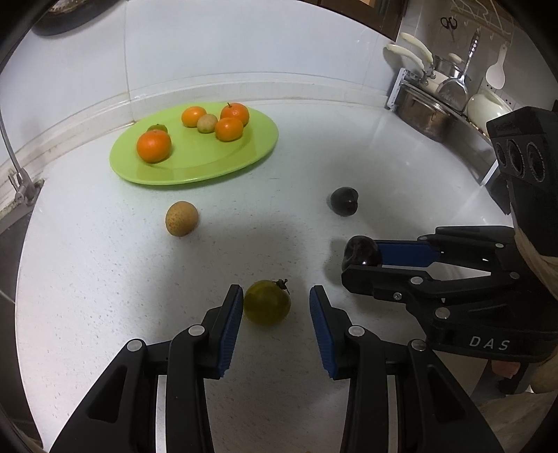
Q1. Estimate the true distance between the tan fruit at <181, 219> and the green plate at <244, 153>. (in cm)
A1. distance from the tan fruit at <181, 219> to the green plate at <244, 153> is roughly 10.8 cm

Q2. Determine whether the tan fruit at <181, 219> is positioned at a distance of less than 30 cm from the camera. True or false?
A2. true

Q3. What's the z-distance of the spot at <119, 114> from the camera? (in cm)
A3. The depth at the spot at <119, 114> is 25.1 cm.

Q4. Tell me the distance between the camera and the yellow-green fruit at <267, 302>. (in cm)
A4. Along the camera's viewing axis, the yellow-green fruit at <267, 302> is 11.7 cm out.

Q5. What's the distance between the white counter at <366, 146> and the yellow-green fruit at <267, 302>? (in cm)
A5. The straight-line distance between the white counter at <366, 146> and the yellow-green fruit at <267, 302> is 31.3 cm.

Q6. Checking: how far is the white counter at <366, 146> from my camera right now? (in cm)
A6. Seen from the camera, the white counter at <366, 146> lies at a depth of 31.3 cm.

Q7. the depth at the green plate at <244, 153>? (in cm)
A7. The green plate at <244, 153> sits 21.5 cm from the camera.

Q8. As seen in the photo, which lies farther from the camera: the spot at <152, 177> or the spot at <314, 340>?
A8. Between the spot at <314, 340> and the spot at <152, 177>, the one that lies farther from the camera is the spot at <152, 177>.

